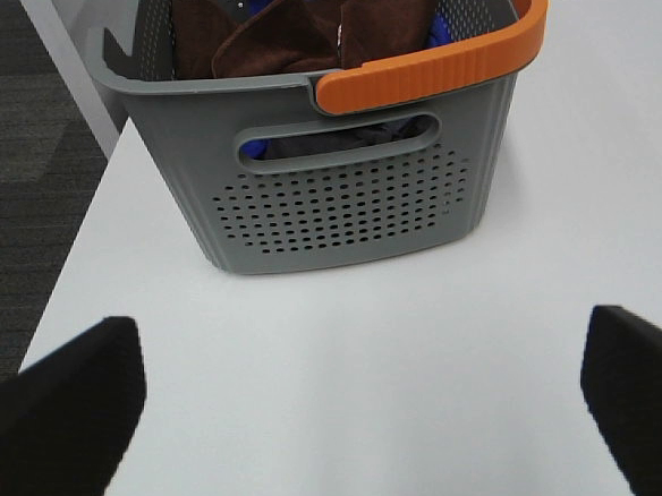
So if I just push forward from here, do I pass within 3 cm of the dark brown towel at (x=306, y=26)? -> No
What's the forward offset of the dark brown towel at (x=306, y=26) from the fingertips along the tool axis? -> 0.399 m along the approach axis.
